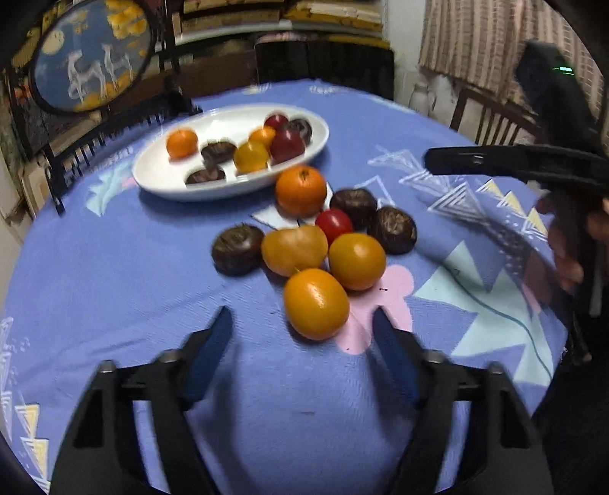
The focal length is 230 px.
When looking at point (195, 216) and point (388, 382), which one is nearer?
point (388, 382)

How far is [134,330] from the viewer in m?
0.131

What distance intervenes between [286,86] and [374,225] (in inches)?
25.81

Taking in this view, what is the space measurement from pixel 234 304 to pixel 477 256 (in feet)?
0.680

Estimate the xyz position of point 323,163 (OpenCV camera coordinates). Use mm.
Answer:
(27, -106, 268)

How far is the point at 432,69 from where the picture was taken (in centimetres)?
98.0

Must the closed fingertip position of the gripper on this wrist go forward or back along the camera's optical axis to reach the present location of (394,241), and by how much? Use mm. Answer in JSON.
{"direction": "forward", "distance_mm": 34}

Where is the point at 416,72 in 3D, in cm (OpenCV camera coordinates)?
(78.4, -121.9, 110.9)

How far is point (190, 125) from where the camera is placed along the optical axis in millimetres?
314

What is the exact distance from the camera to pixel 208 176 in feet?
0.659

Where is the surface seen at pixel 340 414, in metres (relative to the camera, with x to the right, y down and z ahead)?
(0.021, 0.087, 0.101)

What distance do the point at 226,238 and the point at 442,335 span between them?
0.163 meters

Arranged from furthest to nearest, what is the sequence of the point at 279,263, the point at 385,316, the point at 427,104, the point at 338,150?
the point at 427,104
the point at 338,150
the point at 279,263
the point at 385,316

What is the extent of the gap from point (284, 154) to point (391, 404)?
23.7cm

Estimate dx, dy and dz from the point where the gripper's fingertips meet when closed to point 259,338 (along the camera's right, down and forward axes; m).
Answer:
(-0.026, 0.018, 0.003)

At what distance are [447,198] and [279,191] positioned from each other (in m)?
0.188

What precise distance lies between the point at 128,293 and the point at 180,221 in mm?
87

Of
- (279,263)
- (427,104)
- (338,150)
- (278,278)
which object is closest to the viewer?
(279,263)

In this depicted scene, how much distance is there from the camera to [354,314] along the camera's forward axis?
143 millimetres

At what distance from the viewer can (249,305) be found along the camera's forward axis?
148 mm

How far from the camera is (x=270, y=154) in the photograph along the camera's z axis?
23.8 centimetres

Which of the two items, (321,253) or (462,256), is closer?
(321,253)

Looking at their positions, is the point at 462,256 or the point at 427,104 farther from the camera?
the point at 427,104

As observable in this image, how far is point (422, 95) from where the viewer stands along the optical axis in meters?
1.062

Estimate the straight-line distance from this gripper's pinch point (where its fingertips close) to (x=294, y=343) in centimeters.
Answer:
2.0

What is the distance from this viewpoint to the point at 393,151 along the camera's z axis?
29.6 cm

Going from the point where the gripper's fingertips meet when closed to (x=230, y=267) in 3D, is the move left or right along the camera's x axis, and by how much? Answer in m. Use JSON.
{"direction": "left", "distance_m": 0.049}
